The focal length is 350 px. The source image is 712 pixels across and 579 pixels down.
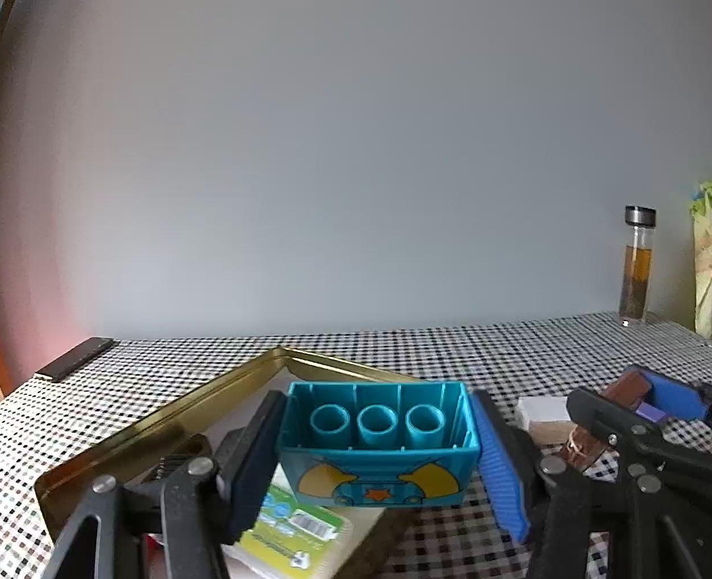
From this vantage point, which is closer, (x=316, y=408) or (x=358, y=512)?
(x=316, y=408)

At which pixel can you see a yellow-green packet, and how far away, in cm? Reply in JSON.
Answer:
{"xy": [296, 534], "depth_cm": 13.8}

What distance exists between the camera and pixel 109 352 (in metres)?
0.45

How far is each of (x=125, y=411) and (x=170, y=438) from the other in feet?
0.40

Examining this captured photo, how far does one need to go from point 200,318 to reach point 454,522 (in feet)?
1.57

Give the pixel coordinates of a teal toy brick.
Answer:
(379, 446)

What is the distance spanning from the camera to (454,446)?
0.354 ft

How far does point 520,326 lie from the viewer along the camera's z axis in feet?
1.65

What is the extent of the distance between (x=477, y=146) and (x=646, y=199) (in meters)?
0.37

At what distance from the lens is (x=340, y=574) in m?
0.11

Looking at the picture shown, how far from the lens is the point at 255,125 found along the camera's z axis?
1.493ft

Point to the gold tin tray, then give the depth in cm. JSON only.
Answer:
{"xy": [159, 426], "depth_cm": 22.7}

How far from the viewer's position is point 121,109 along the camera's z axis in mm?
438

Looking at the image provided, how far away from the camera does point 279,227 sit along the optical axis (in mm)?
492

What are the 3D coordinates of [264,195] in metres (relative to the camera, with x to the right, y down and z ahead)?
(-0.133, -0.136, 0.481)

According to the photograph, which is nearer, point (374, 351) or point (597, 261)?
point (374, 351)

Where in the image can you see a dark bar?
(74,359)

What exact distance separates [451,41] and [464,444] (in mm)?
547

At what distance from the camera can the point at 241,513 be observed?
65 mm

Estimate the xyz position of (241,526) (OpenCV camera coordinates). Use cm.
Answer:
(-2.7, 5.4, 6.3)
